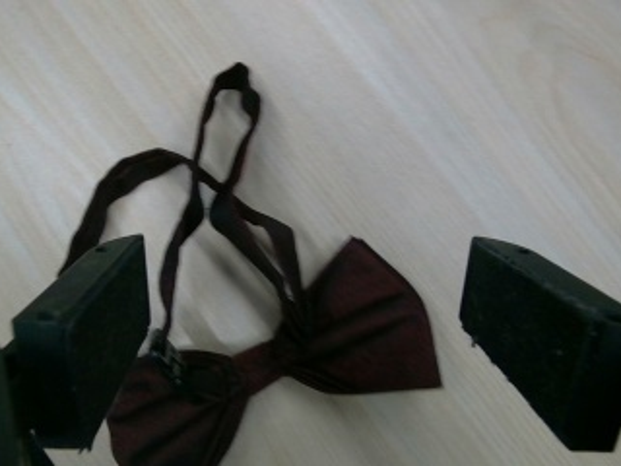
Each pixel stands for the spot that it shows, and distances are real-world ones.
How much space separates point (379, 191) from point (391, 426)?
9.1 centimetres

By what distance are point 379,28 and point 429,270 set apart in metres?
0.100

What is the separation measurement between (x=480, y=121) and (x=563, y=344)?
0.123 meters

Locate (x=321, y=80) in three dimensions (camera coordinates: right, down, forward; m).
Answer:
(0.004, -0.061, 0.171)

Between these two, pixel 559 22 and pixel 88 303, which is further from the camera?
pixel 559 22

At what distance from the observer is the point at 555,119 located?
6.96 inches

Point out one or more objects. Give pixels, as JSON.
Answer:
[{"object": "dark red bow tie", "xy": [315, 340]}]

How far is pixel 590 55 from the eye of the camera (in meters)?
0.179

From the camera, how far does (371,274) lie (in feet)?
0.506

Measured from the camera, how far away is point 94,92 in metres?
0.164

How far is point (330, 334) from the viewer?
14.7 cm

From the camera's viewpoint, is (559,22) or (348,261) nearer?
(348,261)

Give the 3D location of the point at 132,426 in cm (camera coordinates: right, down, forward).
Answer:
(-6.4, 6.9, 14.5)

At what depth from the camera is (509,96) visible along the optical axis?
6.92 inches

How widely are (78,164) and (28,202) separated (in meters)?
0.026

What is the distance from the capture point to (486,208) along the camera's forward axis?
6.79 inches

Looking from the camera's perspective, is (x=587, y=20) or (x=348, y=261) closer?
(x=348, y=261)

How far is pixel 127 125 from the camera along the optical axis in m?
0.164
